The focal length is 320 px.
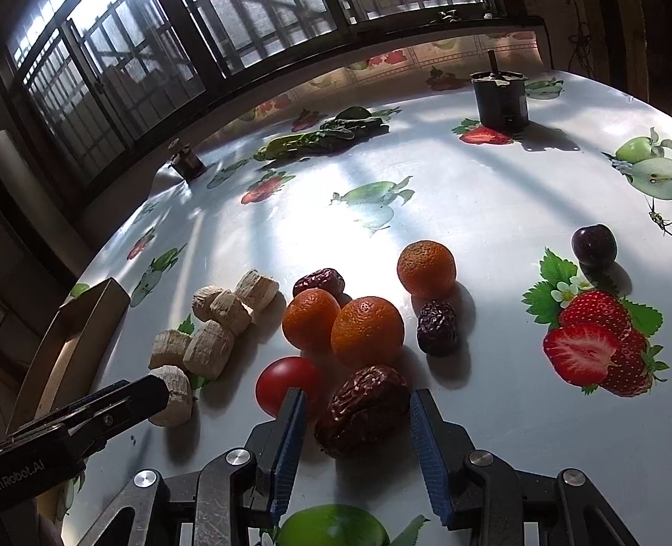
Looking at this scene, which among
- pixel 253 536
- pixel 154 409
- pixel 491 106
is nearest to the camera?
pixel 253 536

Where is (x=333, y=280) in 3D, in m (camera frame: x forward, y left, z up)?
(0.187, 0.002, -0.004)

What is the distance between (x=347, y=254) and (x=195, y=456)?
0.542 feet

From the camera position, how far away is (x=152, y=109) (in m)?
1.41

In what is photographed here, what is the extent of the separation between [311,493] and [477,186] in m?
0.23

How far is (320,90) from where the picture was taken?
1.868 ft

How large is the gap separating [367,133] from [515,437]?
0.38m

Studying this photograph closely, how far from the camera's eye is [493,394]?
11.7 centimetres

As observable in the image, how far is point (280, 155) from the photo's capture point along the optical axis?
0.45 metres

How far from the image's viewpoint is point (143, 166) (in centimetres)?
139.5

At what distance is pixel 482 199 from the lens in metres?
0.21

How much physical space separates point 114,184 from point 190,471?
1892 mm

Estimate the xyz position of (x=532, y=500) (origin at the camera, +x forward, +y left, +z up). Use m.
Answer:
(0.052, -0.048, -0.055)

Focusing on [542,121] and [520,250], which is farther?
[542,121]

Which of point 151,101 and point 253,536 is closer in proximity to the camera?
point 253,536

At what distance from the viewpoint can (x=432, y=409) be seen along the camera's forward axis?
9.4 centimetres

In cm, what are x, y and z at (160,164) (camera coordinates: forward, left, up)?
(139.1, 89.6, 57.8)

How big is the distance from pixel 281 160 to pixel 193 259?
0.21 meters

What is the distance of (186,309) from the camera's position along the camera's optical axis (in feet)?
0.85

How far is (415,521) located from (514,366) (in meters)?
0.08

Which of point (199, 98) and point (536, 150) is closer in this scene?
point (536, 150)

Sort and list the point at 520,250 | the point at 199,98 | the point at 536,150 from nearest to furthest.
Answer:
1. the point at 520,250
2. the point at 536,150
3. the point at 199,98

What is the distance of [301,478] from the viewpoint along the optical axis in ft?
0.40
